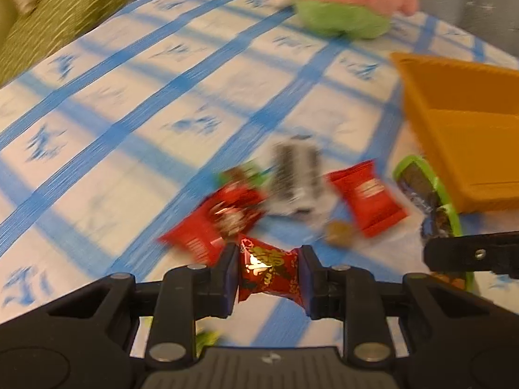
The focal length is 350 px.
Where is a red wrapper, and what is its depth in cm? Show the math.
Position in the image: (377, 211)
Edges: (349, 207), (383, 185)
Apparent span = √((383 - 349)² + (207 - 185)²) = 40 px
Actual span ≈ 3.5 cm
Depth = focal length × actual span / apparent span = 350 × 3.5 / 40 = 30.6 cm
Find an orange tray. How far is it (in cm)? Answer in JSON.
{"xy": [499, 138], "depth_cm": 39.2}
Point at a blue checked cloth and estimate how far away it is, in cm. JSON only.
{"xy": [59, 184], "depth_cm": 28.5}
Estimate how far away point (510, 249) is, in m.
0.105
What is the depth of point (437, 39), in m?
0.593
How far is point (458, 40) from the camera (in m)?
0.614
